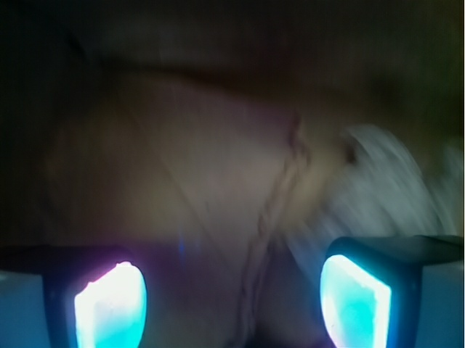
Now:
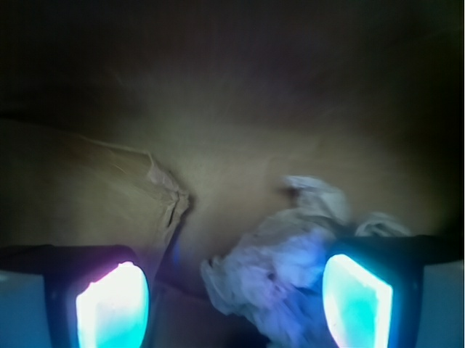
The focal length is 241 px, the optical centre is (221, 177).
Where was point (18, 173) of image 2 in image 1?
[136, 128]
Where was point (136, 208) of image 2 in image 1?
[258, 168]
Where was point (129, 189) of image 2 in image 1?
[252, 149]
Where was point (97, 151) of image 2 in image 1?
[222, 111]
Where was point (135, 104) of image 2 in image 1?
[261, 68]
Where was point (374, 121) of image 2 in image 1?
out of view
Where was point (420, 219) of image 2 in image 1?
out of view
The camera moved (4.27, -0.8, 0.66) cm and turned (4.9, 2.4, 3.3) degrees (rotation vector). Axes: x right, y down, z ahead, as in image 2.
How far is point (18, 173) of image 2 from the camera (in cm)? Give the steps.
Same point in image 1: (136, 128)
Lens distortion: too large to triangulate
Estimated depth ~ 9.1 cm
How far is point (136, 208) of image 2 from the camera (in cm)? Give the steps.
Same point in image 1: (258, 168)
Lens distortion: small
With the camera's turn undone = (258, 168) rotated by (-4.9, -2.4, -3.3) degrees = (248, 187)
Parallax in x = 248 - 136 = 112 px
Pixels from centre = 248 - 221 = 27 px
Depth = (focal length * move right - pixels from centre * move ahead) / parallax = (241 * 4.27 - 27 * 0.66) / 112 = (1029.07 - 17.82) / 112 = 1011.25 / 112 = 9.0 cm
